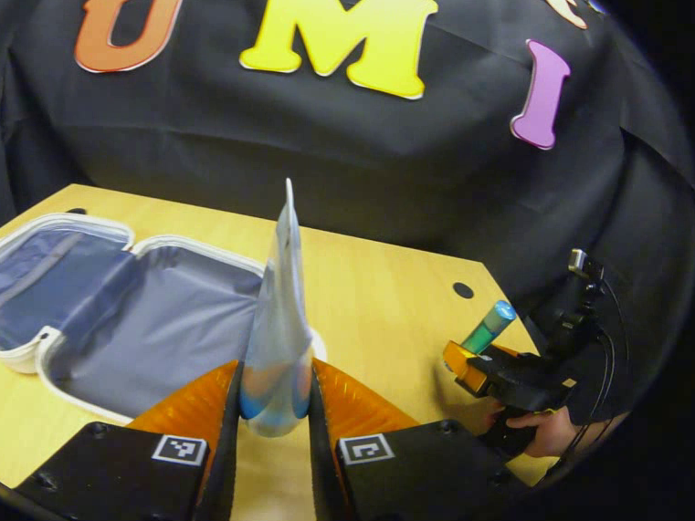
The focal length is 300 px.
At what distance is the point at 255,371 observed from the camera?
10.8 centimetres

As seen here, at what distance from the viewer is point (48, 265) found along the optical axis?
0.723ft

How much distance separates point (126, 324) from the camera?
0.24 metres

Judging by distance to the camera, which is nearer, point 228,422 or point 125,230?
point 228,422

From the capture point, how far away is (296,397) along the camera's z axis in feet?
0.33

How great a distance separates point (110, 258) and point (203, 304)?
0.14m

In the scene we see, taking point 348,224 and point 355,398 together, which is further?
point 348,224

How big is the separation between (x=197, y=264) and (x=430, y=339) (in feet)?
1.17

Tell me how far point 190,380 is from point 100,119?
0.59 m

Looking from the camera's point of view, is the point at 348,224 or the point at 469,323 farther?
the point at 348,224

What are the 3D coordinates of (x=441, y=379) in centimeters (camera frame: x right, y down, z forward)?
(13.6, 18.2, 35.2)

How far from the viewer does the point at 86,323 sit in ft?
0.63

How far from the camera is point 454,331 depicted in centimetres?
44.4

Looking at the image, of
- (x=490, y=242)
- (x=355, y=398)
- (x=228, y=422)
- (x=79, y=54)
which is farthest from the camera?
(x=490, y=242)

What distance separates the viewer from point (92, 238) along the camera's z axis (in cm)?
29.2

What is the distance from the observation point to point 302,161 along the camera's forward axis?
494 mm

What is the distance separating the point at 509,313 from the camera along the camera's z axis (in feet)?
0.95

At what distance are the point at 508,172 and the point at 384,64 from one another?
1.195ft

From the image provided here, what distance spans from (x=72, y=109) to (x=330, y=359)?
0.74 meters

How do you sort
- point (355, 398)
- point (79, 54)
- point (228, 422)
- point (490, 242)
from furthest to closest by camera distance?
point (490, 242) → point (79, 54) → point (355, 398) → point (228, 422)

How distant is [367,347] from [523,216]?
54.5 cm

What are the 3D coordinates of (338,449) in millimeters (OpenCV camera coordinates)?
(2, 63, 69)

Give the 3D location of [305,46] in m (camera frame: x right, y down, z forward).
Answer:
(-0.045, -0.408, 0.359)
